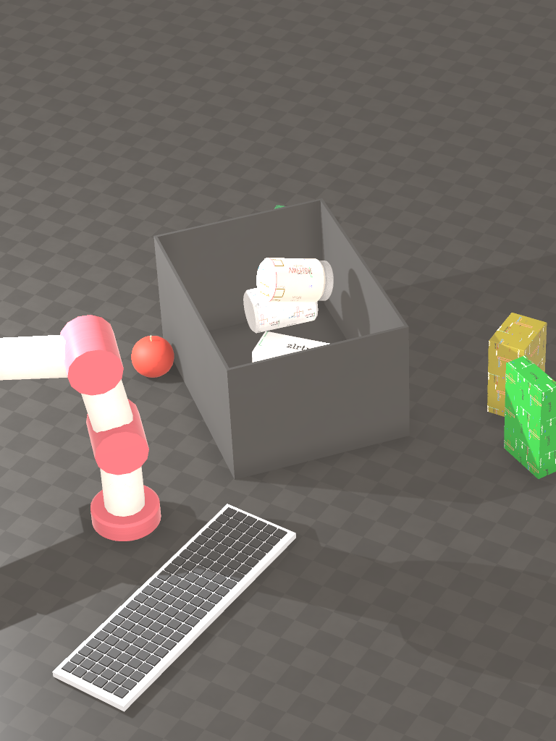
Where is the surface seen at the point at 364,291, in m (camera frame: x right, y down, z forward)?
(0.142, -0.131, 3.635)

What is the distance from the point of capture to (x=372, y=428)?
140.24 inches

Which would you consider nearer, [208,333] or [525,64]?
[208,333]

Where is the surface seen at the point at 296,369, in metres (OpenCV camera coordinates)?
(0.029, -0.002, 3.438)

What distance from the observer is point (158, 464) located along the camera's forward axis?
140.41 inches

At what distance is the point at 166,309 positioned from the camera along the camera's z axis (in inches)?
147.09

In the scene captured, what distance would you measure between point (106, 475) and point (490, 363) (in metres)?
0.662

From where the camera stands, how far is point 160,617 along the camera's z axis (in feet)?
10.690

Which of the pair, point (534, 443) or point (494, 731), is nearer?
point (494, 731)

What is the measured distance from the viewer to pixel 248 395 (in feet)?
11.275

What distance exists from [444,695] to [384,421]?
57.7cm

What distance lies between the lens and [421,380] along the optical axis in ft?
12.176

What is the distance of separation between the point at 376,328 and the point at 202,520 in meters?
0.446

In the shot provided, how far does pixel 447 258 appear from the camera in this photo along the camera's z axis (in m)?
3.994

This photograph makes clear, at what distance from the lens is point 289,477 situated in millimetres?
3527

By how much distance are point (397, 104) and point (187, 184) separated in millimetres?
494

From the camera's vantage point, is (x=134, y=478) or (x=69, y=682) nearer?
(x=69, y=682)

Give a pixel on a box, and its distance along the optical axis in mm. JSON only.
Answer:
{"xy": [531, 417], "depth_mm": 3447}

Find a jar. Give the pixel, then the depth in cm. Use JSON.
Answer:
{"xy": [295, 280], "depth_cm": 360.4}
